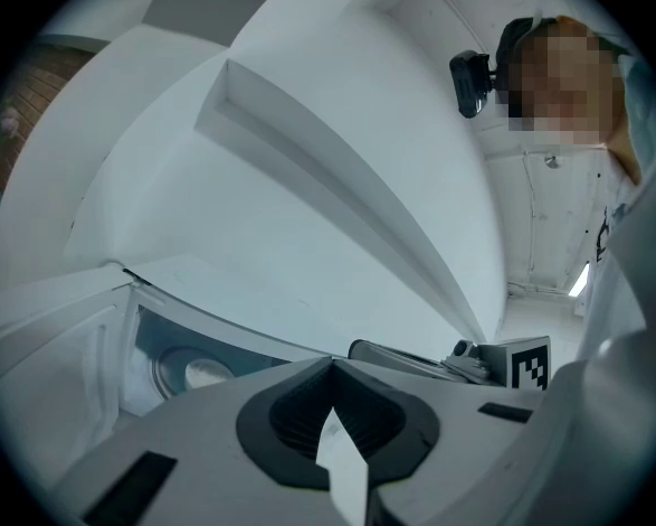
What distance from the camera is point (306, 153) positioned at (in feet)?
1.655

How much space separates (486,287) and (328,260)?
1.693 metres

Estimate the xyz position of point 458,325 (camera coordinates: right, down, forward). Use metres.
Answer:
(1.257, 0.588, 1.306)

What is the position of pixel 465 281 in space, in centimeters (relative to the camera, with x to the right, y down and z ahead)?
(86.3, 10.8, 87.4)

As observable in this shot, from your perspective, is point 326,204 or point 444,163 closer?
point 326,204

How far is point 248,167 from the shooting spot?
16.89 inches

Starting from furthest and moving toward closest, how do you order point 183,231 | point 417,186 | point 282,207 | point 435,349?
1. point 435,349
2. point 417,186
3. point 282,207
4. point 183,231

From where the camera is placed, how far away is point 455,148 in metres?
0.758

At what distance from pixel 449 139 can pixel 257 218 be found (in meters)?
1.108

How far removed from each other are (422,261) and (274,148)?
0.821 m

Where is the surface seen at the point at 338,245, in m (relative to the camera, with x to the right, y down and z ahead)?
(0.035, -0.061, 0.588)

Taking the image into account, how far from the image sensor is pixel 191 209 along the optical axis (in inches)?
14.48

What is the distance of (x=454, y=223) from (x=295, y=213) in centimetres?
77.5

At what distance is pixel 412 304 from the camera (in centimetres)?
84.6

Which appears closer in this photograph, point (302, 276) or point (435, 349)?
point (302, 276)

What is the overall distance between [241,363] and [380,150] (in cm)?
73.0

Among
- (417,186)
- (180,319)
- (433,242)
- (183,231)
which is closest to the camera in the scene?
(180,319)

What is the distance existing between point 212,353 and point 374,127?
31.17 inches

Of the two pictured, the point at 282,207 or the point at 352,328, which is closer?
the point at 282,207

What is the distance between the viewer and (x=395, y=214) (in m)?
0.592

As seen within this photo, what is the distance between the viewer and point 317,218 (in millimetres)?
545

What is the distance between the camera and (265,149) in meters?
0.445

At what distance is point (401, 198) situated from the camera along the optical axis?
0.508 m
